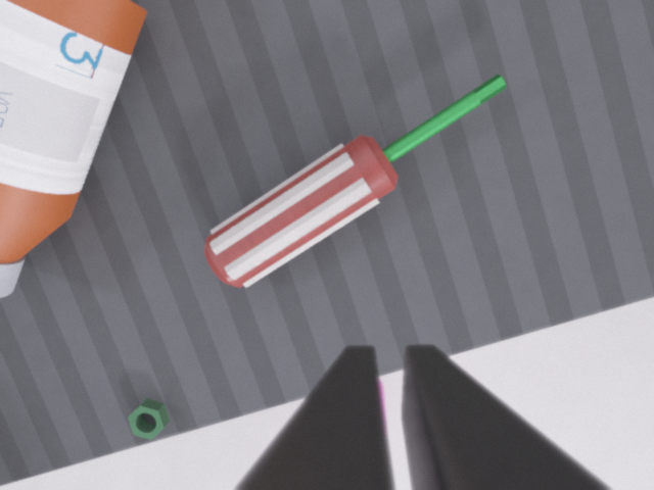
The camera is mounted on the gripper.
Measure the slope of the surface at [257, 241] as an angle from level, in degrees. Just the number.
5
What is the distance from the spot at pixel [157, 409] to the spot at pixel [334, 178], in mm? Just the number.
116
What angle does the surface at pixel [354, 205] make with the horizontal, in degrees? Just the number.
53
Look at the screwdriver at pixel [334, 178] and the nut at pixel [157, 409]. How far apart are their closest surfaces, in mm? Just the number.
61
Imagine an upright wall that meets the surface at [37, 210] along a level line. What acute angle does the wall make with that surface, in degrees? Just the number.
29
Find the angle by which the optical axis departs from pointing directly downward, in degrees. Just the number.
11
